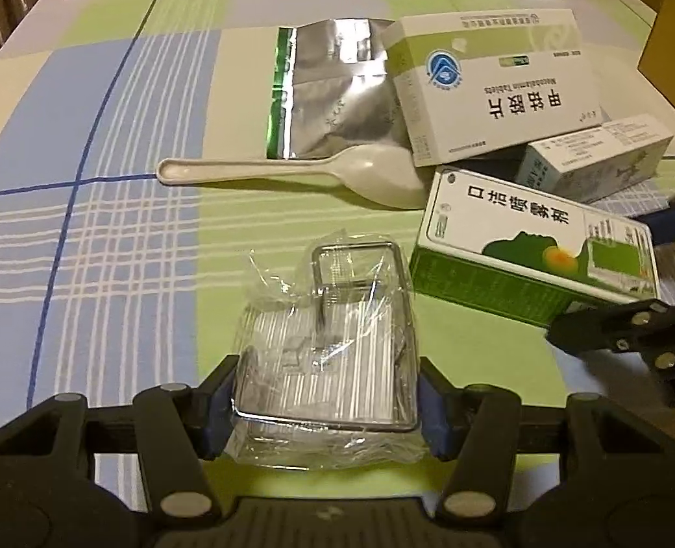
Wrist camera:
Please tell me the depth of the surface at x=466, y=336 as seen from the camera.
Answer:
0.201 metres
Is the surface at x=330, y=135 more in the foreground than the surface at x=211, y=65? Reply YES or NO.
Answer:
YES
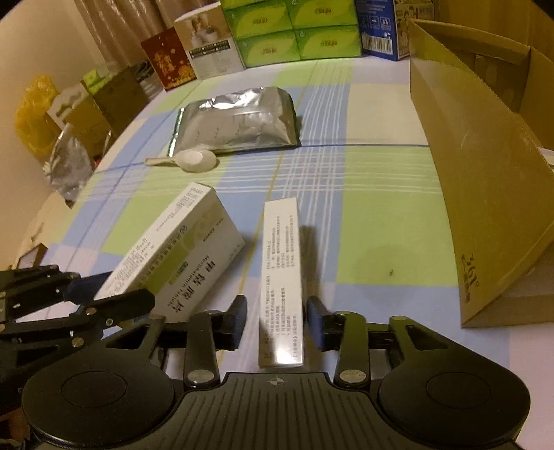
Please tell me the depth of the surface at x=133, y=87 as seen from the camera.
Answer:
1.062 metres
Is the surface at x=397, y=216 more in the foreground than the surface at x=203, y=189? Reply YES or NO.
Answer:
NO
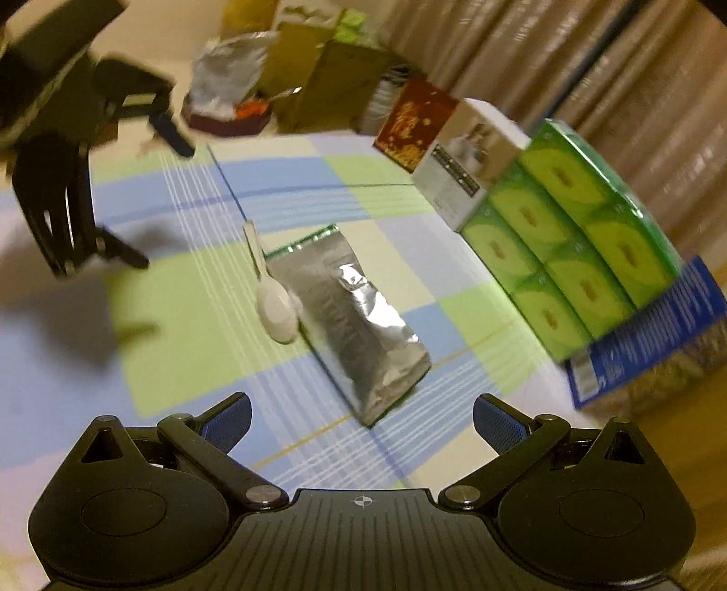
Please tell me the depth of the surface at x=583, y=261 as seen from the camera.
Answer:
0.380 metres
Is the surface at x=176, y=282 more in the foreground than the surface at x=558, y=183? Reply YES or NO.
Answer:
YES
